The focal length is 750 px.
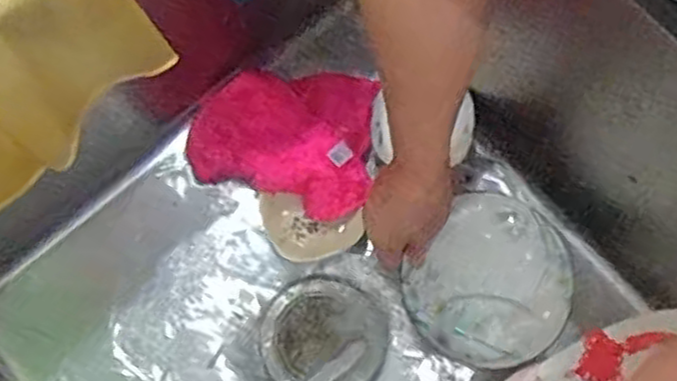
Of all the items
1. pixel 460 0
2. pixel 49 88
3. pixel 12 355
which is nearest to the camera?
pixel 460 0

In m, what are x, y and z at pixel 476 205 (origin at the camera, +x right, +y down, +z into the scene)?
(0.125, 0.014, 0.684)

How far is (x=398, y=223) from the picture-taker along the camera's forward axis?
1.910 feet

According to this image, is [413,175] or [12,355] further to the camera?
[12,355]

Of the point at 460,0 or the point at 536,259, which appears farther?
the point at 536,259

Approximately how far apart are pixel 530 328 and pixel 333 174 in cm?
22.0

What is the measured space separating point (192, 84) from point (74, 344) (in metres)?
0.256

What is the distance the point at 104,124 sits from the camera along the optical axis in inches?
24.62

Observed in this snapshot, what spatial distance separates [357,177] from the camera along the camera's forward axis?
69.0 cm

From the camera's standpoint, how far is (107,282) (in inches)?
26.51

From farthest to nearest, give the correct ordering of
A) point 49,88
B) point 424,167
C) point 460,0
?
point 424,167 → point 49,88 → point 460,0

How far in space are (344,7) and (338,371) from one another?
1.139ft

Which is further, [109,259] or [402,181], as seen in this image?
[109,259]

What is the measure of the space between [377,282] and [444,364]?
0.094 metres

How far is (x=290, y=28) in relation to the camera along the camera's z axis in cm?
72.4

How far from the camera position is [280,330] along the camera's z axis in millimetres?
677

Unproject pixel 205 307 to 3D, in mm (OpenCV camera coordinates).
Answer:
(-122, 107, 677)

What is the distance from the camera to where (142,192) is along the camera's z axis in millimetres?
689

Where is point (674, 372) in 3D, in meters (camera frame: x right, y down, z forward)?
(0.124, 0.067, 0.280)

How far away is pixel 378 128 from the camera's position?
699mm

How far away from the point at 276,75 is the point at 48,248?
10.50 inches

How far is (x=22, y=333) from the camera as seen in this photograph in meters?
0.650

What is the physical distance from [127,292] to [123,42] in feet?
0.867
